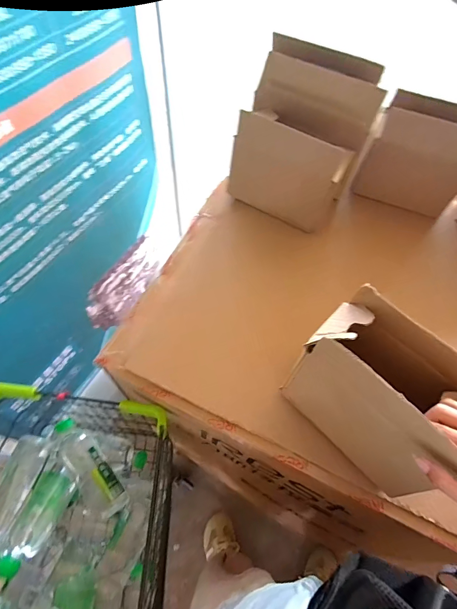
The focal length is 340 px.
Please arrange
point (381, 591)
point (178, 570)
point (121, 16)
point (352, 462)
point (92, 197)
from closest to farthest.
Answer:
point (381, 591) < point (352, 462) < point (121, 16) < point (92, 197) < point (178, 570)

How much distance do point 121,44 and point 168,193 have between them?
1.419 feet

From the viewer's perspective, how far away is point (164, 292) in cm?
60.1

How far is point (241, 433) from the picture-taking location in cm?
49.8

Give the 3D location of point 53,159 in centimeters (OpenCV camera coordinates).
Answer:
(-33.3, -27.6, 64.7)

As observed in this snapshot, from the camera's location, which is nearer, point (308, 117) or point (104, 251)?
point (308, 117)

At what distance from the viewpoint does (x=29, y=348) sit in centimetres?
87.8

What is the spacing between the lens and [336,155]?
1.790ft

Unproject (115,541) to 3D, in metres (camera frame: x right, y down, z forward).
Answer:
(-0.200, 0.420, 0.602)

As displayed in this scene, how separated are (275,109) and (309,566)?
1222 mm

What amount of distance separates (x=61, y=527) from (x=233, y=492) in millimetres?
590

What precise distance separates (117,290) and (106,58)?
2.004 ft

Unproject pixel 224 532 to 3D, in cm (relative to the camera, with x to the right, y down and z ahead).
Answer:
(-1.1, 69.4, 103.4)

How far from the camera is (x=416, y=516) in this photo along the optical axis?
0.452 metres

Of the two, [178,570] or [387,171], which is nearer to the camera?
[387,171]

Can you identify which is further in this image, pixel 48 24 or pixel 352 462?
pixel 48 24

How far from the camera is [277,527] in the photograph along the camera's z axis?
108.1 centimetres

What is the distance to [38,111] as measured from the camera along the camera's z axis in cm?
58.5

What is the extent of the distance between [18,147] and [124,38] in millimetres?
307

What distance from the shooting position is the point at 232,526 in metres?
1.051

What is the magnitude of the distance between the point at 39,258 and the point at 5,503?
47.4 centimetres

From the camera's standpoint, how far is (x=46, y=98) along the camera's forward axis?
591 mm

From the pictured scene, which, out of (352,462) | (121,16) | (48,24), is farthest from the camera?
(121,16)
